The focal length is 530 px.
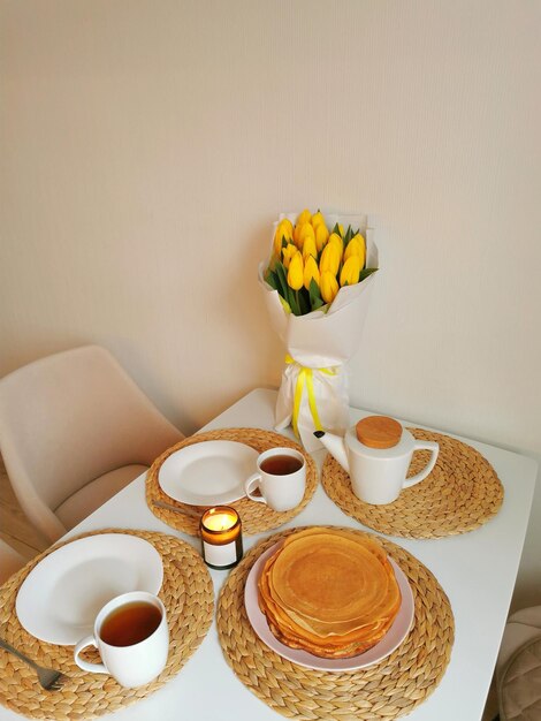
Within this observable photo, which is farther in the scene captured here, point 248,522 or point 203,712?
point 248,522

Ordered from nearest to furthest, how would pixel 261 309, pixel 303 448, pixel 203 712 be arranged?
pixel 203 712 < pixel 303 448 < pixel 261 309

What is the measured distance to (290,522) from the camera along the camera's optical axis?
0.86 m

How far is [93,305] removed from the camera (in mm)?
1535

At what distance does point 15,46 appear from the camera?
133cm

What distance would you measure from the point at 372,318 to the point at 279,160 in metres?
0.38

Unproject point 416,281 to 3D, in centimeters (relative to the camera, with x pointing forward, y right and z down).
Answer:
(104, 29, -15)

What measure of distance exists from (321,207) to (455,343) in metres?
0.38

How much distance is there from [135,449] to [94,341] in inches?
15.0

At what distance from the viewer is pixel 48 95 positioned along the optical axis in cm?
134

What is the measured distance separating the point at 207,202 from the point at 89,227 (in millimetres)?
410

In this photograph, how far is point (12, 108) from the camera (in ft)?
4.66

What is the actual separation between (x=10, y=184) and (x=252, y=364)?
89 centimetres

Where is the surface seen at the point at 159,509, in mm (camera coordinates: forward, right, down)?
(896, -186, 250)

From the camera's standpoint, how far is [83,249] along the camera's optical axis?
1.47 meters

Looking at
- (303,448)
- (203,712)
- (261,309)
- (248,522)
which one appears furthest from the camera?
(261,309)

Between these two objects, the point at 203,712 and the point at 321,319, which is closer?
the point at 203,712

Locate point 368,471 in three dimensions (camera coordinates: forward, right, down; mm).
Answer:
(853, 157, 178)

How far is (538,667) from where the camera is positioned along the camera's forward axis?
0.93 meters

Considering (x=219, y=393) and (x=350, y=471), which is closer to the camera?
(x=350, y=471)

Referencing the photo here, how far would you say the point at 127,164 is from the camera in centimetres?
129

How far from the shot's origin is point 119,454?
1408 mm

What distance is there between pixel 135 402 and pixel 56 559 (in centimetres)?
62
